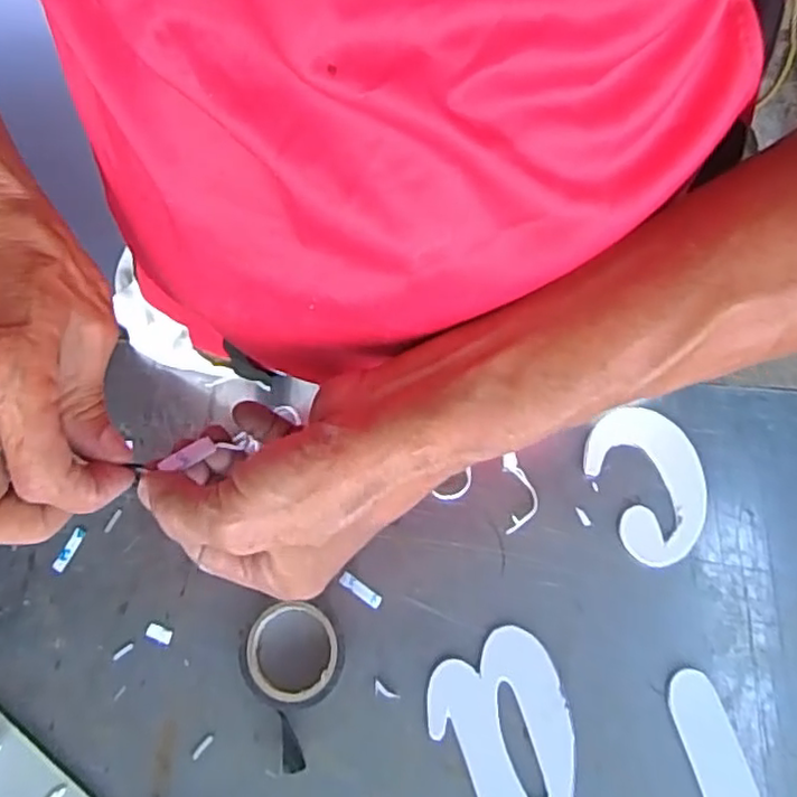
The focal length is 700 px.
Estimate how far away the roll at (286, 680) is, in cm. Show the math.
Opposite edges: (291, 601), (291, 773)
Real size ≈ 9.2 cm
Size in the image = 773 − 601 = 172 px
Distance = focal length × real size / size in the image = 700 × 9.2 / 172 = 37.4 cm
